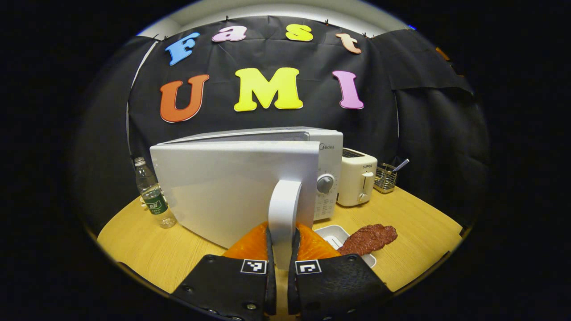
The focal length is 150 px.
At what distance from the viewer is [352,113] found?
2.235 ft

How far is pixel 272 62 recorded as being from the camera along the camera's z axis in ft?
1.896

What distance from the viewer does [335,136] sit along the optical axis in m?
0.246

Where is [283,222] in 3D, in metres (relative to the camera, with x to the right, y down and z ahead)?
(0.000, 0.051, 0.099)

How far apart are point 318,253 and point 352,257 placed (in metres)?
0.024

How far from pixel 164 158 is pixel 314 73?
80.4 cm

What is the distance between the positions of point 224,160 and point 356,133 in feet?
2.503

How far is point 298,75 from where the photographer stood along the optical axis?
2.036 ft

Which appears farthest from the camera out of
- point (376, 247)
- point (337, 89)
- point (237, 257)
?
point (337, 89)

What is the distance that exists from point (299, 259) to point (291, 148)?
0.092 meters

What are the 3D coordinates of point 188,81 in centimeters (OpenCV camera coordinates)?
(-49.0, -47.8, 49.4)

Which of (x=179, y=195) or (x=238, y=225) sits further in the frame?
(x=179, y=195)

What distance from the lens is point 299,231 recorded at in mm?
108

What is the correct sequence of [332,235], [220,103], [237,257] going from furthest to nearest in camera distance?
[220,103], [332,235], [237,257]

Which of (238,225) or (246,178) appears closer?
(246,178)

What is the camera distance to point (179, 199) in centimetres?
18.4

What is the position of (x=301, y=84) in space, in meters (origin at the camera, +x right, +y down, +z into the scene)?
(0.091, -0.458, 0.633)

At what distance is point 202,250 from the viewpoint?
207 mm

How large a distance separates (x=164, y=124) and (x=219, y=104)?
318 millimetres

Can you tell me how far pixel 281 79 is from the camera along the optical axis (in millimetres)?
610

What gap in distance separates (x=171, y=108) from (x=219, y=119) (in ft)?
0.952

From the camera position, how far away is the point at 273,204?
0.103 m

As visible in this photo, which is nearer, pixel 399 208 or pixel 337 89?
pixel 399 208
